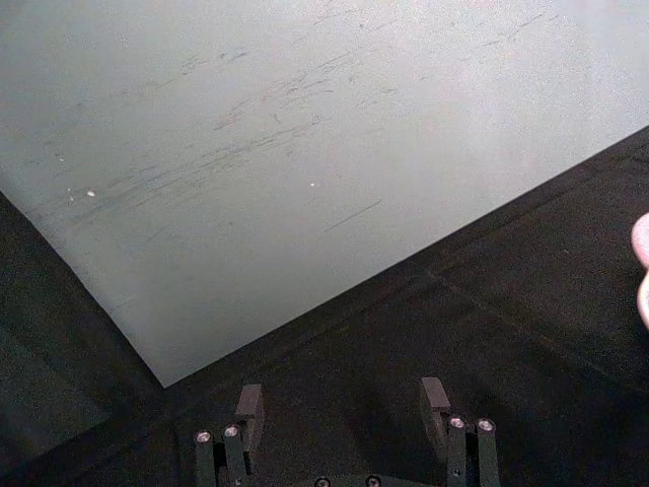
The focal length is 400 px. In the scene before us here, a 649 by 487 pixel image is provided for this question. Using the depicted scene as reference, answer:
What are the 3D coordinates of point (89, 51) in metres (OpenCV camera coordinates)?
(-0.332, -0.261, 0.555)

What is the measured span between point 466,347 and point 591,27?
2.797ft

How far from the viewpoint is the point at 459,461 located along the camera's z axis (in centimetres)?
13.6

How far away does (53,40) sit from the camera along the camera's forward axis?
0.54 meters

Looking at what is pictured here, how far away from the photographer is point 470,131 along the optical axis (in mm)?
800

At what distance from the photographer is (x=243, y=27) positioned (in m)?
0.61

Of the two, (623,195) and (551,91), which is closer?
(623,195)

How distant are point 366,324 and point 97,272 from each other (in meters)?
0.49

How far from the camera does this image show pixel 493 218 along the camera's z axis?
45.7 cm

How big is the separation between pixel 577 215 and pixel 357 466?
1.088ft

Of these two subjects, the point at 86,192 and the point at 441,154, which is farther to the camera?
the point at 441,154

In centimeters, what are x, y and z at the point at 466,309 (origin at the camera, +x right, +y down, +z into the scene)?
(12.4, 6.4, 35.2)

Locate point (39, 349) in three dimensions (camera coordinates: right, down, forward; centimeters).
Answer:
(-40.9, 16.0, 56.4)

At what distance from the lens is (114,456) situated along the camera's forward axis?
36.0 centimetres

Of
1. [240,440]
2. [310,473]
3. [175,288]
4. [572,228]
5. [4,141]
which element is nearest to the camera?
[240,440]

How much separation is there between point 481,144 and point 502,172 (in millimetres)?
90

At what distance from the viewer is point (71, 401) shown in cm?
58.9

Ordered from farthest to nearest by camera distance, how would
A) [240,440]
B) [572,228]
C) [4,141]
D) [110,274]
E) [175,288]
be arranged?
[175,288] > [110,274] > [4,141] > [572,228] > [240,440]

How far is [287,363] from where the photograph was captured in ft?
1.24

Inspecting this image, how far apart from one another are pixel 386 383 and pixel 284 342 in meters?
0.13

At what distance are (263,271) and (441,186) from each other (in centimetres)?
39.8

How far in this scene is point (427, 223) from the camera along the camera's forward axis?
83.4 cm

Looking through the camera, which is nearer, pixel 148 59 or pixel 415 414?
pixel 415 414
